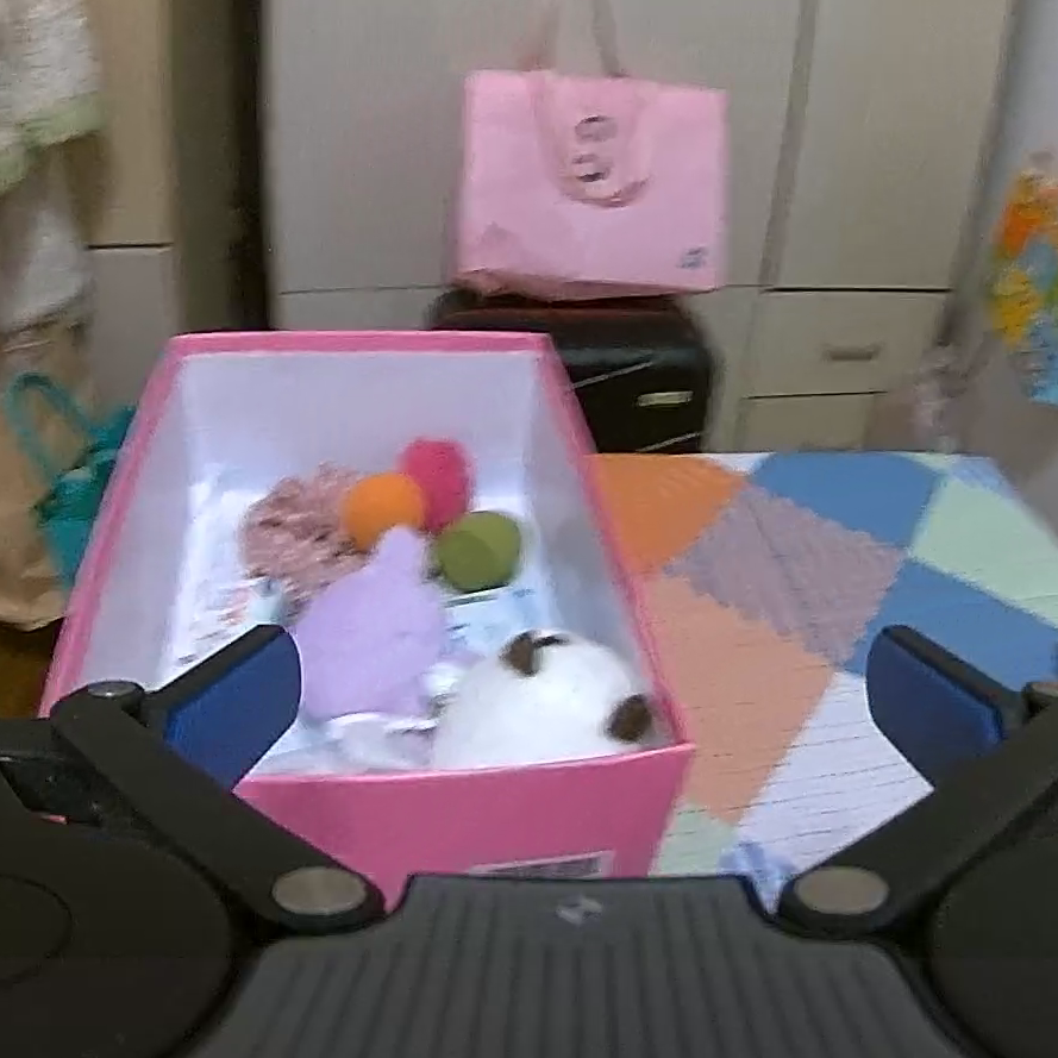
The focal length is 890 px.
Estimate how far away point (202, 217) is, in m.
1.23
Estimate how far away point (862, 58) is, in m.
1.11
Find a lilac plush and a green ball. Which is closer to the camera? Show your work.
Lilac plush: at (373, 620), depth ≈ 35.3 cm
Green ball: at (479, 549), depth ≈ 44.5 cm
Comparison: 35.3 < 44.5
Answer: lilac plush
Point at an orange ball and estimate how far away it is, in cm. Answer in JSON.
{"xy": [383, 507], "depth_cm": 42.8}
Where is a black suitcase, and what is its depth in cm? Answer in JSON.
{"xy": [634, 375], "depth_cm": 103.4}
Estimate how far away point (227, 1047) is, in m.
0.04
